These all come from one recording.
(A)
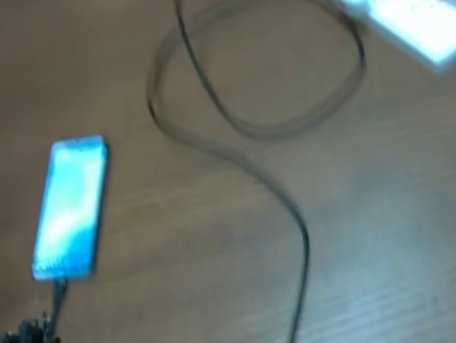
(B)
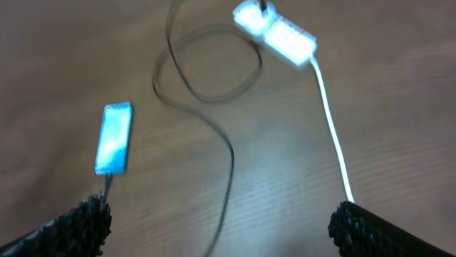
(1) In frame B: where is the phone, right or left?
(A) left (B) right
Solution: A
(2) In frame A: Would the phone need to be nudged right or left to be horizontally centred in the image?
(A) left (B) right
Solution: B
